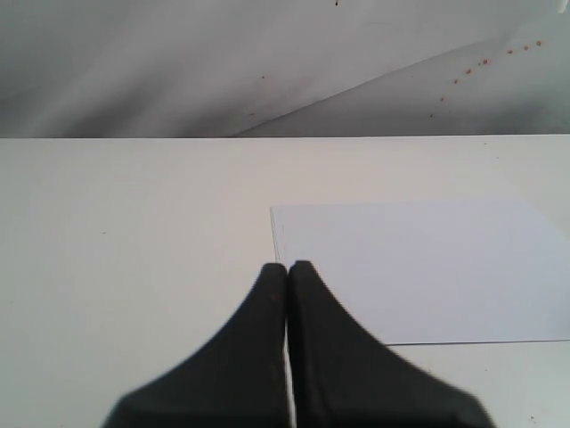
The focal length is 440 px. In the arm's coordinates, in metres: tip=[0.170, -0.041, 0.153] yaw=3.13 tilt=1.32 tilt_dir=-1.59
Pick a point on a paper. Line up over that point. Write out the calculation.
Paper: at (419, 268)
Going straight down, the gripper lands: below the image
Error right in the image ≈ 0.147 m
Error up in the image ≈ 0.254 m
Image right, in the arm's axes = (cos(yaw), sin(yaw)) = (cos(3.13), sin(3.13)) = (-1.000, 0.012)
Image up, in the arm's axes = (-sin(yaw), cos(yaw)) = (-0.012, -1.000)
Move = error right × image right + error up × image up = 0.147 × (-1.000, 0.012) + 0.254 × (-0.012, -1.000) = (-0.150, -0.252) m
Target = tip + move = (0.170, -0.041) + (-0.150, -0.252) = (0.020, -0.293) m
Length of the move = √((-0.150)² + (-0.252)²) = 0.293 m
Lined up before moving (within 0.02 m)? 0.293 ≥ 0.02, so no
